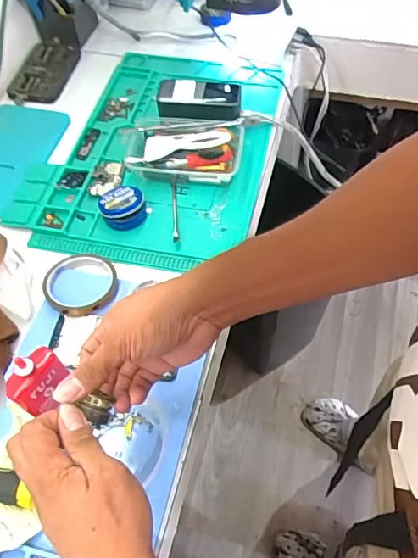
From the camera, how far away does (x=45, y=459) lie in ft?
1.114

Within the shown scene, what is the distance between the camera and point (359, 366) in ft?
4.424

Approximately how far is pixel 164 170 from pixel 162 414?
0.336 m

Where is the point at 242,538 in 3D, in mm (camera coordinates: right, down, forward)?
(82, 628, 1133)

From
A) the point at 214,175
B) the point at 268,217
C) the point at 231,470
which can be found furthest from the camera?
the point at 231,470

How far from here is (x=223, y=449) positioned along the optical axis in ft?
4.093

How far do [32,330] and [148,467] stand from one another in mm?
220

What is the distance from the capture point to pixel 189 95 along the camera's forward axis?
72.3 cm

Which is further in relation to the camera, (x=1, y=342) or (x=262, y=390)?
(x=262, y=390)

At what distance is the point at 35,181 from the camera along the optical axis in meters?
0.690

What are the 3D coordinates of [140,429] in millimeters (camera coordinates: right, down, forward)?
(-74, 162, 508)

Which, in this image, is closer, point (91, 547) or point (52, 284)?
point (91, 547)

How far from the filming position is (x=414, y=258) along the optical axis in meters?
0.347

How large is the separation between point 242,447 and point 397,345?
1.735 feet

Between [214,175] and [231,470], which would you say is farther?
[231,470]

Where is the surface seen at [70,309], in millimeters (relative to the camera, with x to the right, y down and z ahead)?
(-166, 37, 572)

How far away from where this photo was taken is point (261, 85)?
0.810 m

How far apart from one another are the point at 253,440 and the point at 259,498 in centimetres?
14.2

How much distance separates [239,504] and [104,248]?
0.846m

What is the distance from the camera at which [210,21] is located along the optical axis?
887mm

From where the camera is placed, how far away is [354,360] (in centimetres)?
135.1

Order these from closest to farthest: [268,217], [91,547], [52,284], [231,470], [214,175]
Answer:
[91,547] < [52,284] < [214,175] < [268,217] < [231,470]

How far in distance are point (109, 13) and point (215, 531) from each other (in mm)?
1145
